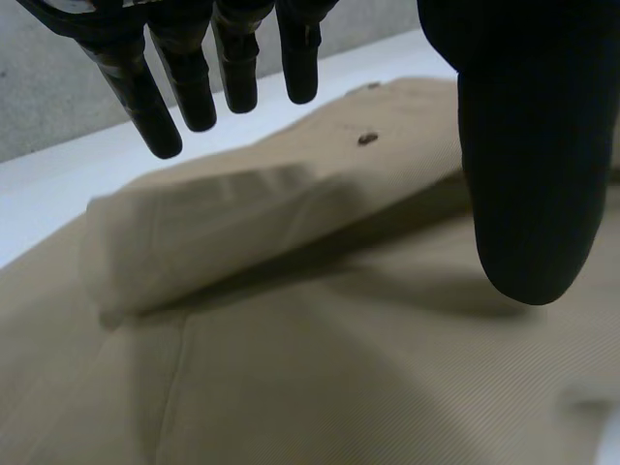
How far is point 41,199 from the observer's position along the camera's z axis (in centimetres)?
38.7

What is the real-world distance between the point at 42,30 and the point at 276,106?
31.3cm

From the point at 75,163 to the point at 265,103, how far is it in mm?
256

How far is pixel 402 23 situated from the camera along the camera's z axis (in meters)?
0.76

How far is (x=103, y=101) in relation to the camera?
0.55 meters

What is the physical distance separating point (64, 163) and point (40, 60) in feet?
0.49

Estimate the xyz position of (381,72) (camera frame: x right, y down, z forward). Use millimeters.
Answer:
(106, -248, 574)

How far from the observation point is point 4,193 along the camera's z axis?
41.5cm

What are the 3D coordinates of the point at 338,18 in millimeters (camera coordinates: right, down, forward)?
(50, -394, 685)

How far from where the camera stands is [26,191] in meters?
0.41

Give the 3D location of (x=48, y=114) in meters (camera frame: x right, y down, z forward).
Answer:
(-0.365, -0.168, 0.524)

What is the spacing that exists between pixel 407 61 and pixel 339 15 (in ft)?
0.57

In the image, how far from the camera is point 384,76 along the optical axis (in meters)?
0.56

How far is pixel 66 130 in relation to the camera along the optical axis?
0.54 meters

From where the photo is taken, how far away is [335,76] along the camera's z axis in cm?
59.1

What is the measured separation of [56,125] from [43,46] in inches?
3.98

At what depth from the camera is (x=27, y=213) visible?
361mm
